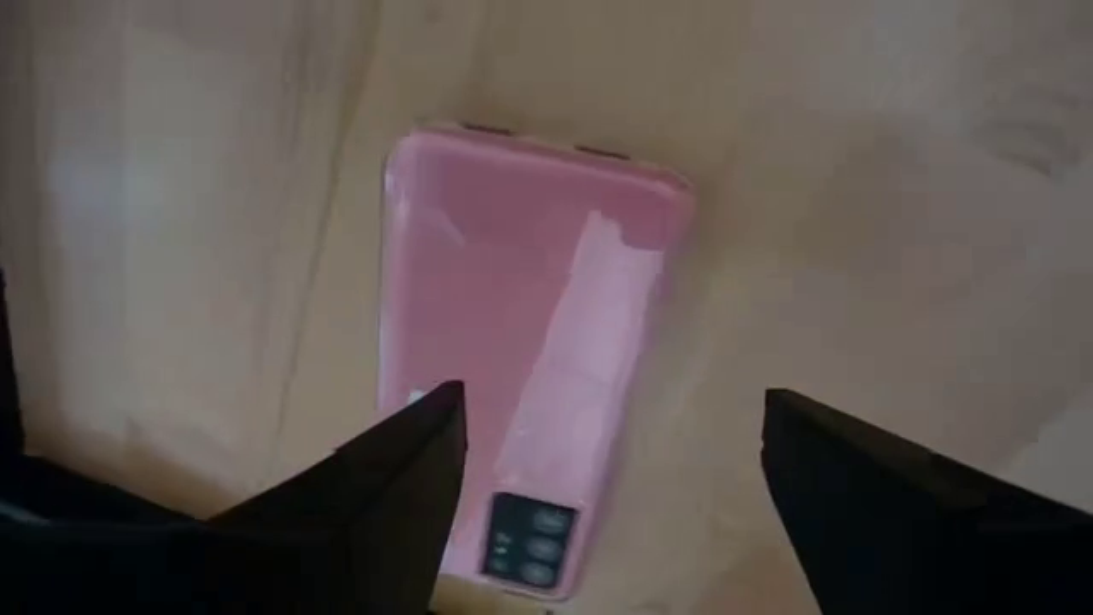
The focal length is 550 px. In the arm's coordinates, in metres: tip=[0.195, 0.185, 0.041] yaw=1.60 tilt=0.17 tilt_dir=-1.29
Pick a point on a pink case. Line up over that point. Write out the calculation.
Pink case: at (533, 229)
Spot straight below the gripper: (614, 332)
Error right in the picture ≈ -0.020 m
Error up in the picture ≈ 0.027 m
Picture right, in the arm's axes = (cos(yaw), sin(yaw)) = (cos(1.60), sin(1.60)) = (-0.029, 1.000)
Picture up, in the arm's axes = (-sin(yaw), cos(yaw)) = (-1.000, -0.029)
Move = error right · picture right + error up · picture up = -0.020 · (-0.029, 1.000) + 0.027 · (-1.000, -0.029) = (-0.026, -0.021) m
Target = tip + move = (0.195, 0.185) + (-0.026, -0.021) = (0.169, 0.164) m
Distance to move = √((-0.026)² + (-0.021)²) = 0.033 m
Lined up already (within 0.02 m)? 0.033 ≥ 0.02, so no
